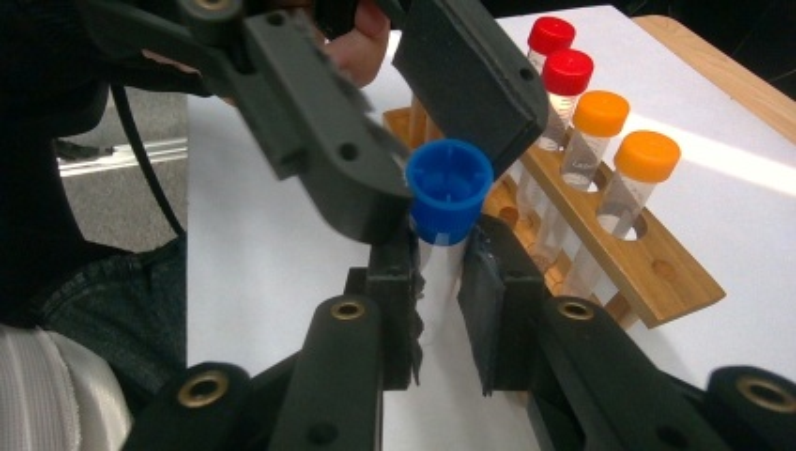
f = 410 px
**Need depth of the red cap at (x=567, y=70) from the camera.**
From the viewpoint of this photo, the red cap at (x=567, y=70) is 6.9in away.

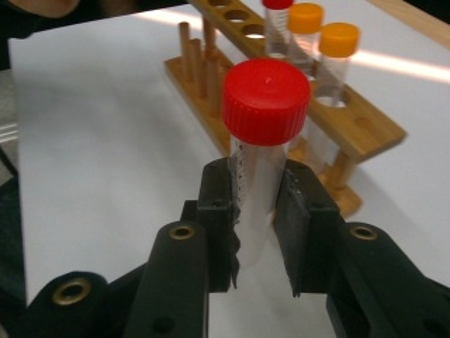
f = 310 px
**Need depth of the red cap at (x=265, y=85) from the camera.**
From the viewpoint of this photo, the red cap at (x=265, y=85) is 2.3in away.

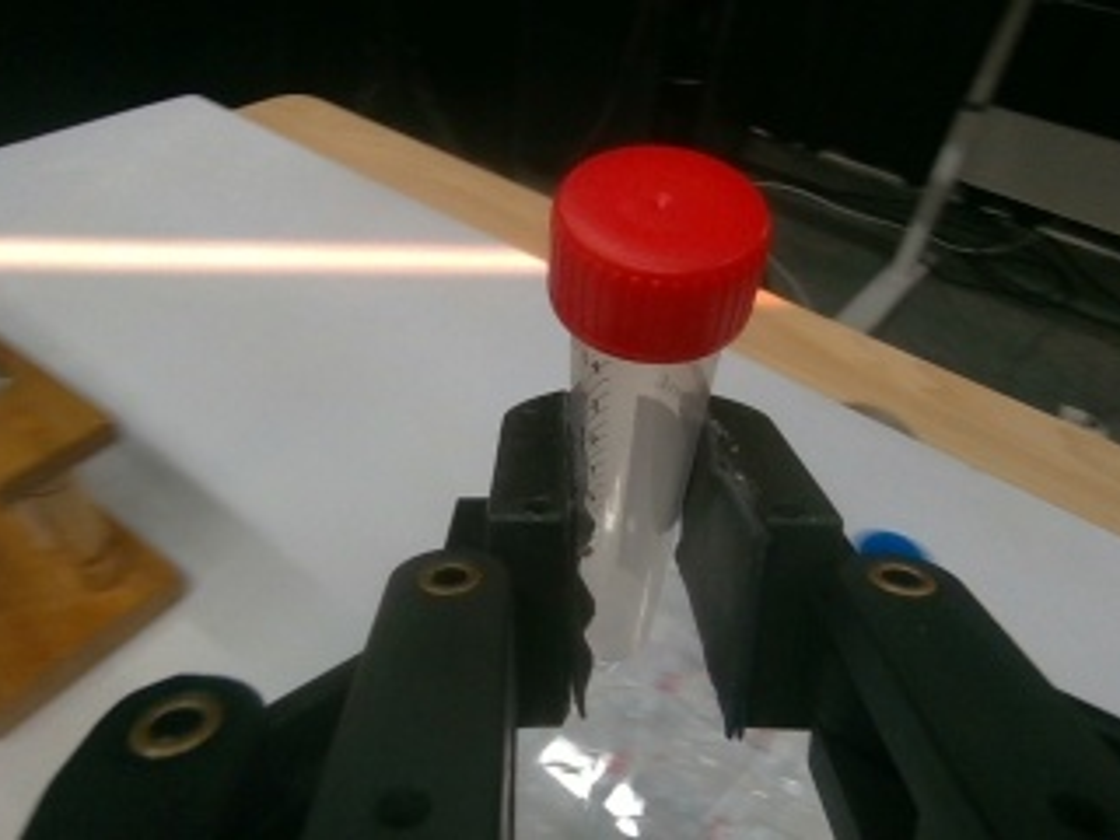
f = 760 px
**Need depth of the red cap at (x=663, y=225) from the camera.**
From the viewpoint of this photo, the red cap at (x=663, y=225) is 2.3in away.

